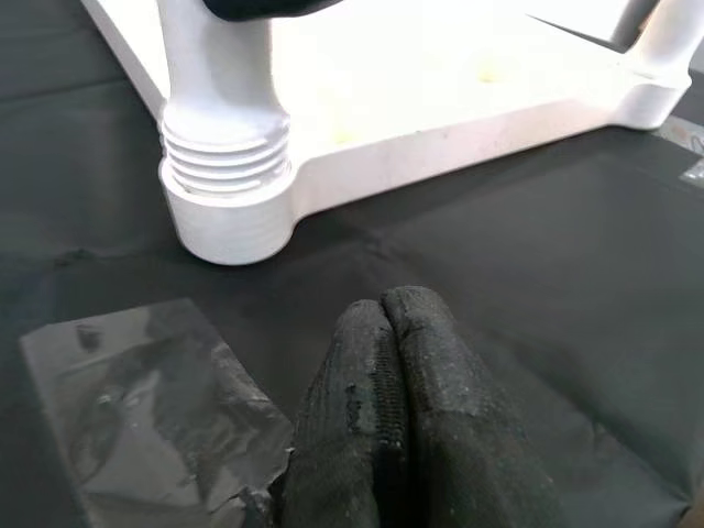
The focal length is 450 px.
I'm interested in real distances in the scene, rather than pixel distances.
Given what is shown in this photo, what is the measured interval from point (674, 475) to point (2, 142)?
0.36 meters

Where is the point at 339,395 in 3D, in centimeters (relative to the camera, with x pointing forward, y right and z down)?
(6.4, -0.3, 1.9)

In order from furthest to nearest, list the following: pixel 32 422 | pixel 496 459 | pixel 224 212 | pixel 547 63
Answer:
pixel 547 63 > pixel 224 212 > pixel 32 422 > pixel 496 459

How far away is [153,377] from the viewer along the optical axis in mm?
153

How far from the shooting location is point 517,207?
25.1 cm

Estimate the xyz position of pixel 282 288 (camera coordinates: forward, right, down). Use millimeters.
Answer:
(190, -32, 11)

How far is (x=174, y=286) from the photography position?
186 mm

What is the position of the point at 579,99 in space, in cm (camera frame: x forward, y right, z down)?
(29.6, 14.6, -10.9)

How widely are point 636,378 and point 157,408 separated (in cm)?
17.2

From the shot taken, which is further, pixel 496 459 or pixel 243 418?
pixel 243 418

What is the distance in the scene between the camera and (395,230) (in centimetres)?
22.5

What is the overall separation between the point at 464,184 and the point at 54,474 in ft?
0.75

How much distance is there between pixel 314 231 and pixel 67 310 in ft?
0.35

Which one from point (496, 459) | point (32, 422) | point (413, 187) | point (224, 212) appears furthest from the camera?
point (413, 187)

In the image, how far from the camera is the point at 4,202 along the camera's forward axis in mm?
217

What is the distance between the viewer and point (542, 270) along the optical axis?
21.3 centimetres

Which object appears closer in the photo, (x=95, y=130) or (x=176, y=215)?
(x=176, y=215)

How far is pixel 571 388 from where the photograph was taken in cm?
16.4

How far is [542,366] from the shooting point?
0.17 meters

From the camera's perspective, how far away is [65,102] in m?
0.30

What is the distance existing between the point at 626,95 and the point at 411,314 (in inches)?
13.19

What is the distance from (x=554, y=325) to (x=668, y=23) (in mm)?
275

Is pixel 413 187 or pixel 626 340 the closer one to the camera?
pixel 626 340
